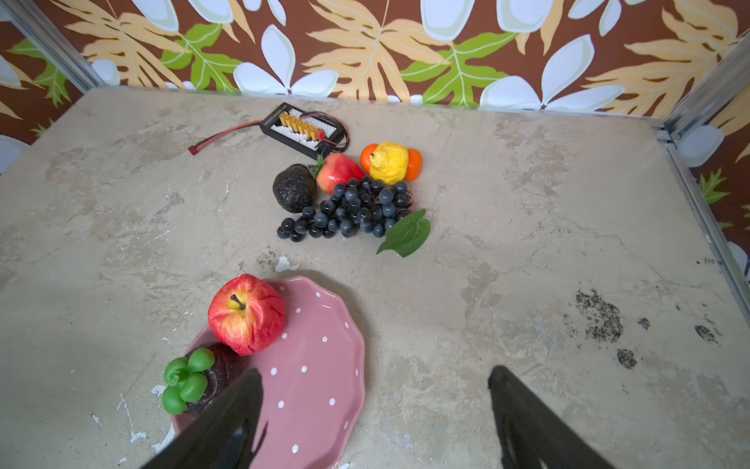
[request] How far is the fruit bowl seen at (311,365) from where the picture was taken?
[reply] Roughly 11.2in.
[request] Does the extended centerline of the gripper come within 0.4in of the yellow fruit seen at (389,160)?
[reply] No.
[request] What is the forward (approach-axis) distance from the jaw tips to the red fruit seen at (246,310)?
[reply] Roughly 5.1in.
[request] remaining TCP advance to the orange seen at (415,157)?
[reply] Roughly 12.8in.
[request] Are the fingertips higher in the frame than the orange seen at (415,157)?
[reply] No.
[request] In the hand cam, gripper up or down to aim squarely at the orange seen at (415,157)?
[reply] Up.
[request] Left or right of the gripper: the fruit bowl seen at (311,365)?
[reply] Left.
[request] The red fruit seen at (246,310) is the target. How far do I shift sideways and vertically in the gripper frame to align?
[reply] Left: 4.8in, down: 3.2in.
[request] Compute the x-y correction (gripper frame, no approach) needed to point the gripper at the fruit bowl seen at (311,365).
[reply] Left: 2.7in, down: 6.2in.
